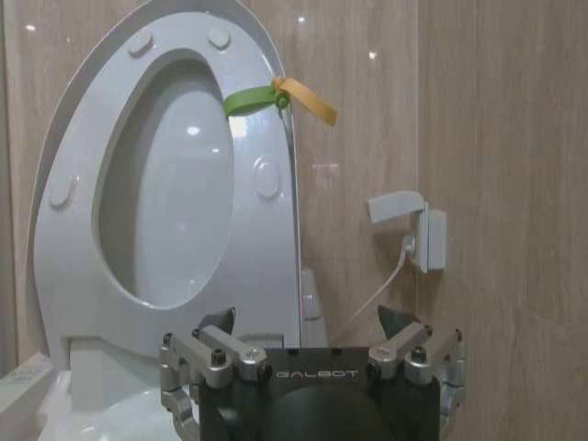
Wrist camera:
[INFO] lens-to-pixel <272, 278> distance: 405 millimeters
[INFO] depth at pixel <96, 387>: 450 millimeters
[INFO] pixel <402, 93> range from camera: 765 millimeters
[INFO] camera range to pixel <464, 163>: 550 millimeters
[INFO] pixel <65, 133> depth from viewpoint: 454 millimeters
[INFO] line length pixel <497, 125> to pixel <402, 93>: 343 millimeters
